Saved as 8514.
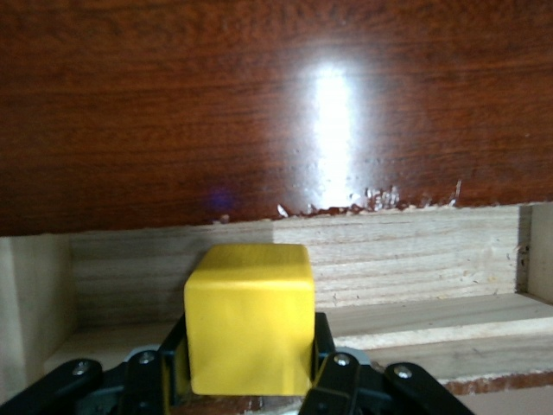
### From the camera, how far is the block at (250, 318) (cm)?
12.6 cm.

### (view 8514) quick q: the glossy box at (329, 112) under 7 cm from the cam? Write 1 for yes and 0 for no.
0

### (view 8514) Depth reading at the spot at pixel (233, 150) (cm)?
Approximately 11.7 cm.

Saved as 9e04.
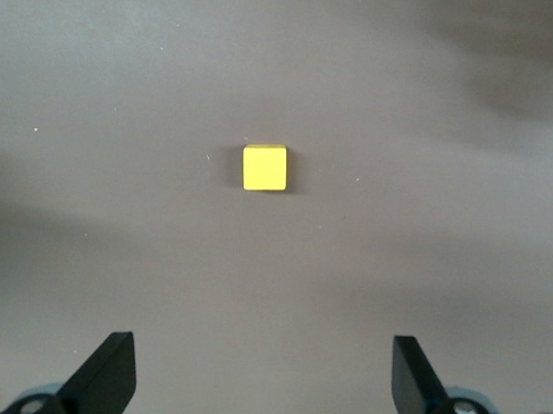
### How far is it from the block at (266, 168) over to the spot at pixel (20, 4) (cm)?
36.0 cm or so.

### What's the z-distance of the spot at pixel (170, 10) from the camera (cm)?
It's 52.4 cm away.

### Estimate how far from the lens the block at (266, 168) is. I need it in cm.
About 51.4 cm.

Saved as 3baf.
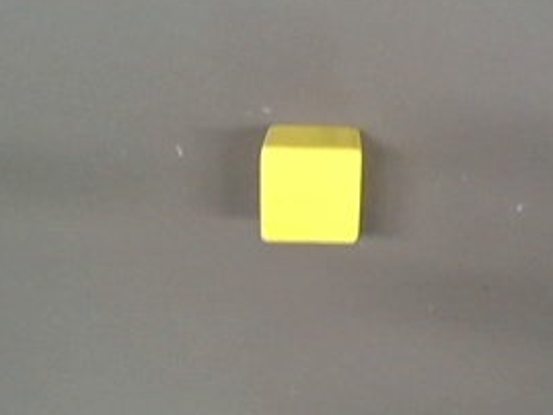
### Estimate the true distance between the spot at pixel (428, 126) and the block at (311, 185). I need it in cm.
About 8.1 cm apart.

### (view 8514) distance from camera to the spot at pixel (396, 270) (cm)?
About 22.3 cm.

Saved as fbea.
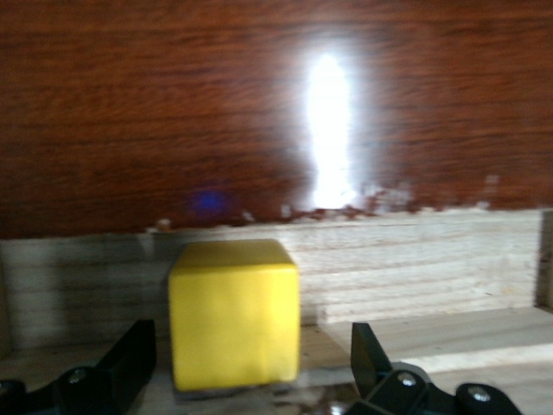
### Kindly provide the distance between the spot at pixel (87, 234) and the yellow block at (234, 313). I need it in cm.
It's about 6.1 cm.

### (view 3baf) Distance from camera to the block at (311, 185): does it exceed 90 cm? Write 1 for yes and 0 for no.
0

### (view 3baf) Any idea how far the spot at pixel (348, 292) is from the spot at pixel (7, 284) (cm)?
Straight line: 19.9 cm.

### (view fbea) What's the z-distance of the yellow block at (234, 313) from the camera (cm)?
Around 12.2 cm.

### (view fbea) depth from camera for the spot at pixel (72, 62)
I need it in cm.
About 7.7 cm from the camera.

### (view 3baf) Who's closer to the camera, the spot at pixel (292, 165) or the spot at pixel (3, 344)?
The spot at pixel (292, 165).

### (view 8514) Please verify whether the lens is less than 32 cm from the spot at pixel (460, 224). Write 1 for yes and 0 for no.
1

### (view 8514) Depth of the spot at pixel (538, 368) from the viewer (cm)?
The camera is 16.7 cm from the spot at pixel (538, 368).

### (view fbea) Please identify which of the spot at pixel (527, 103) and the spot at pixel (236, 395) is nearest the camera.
It looks like the spot at pixel (527, 103) is nearer.

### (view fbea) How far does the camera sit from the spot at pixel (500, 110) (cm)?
Maybe 9.4 cm.

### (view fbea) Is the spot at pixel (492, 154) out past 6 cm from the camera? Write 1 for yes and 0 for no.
1

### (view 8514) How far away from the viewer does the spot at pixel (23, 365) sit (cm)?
Depth: 15.0 cm.

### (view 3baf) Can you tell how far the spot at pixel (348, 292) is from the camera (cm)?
I'd estimate 46.9 cm.

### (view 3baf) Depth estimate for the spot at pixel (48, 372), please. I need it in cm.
It's 50.7 cm away.

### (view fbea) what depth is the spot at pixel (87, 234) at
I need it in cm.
Looks like 8.0 cm.

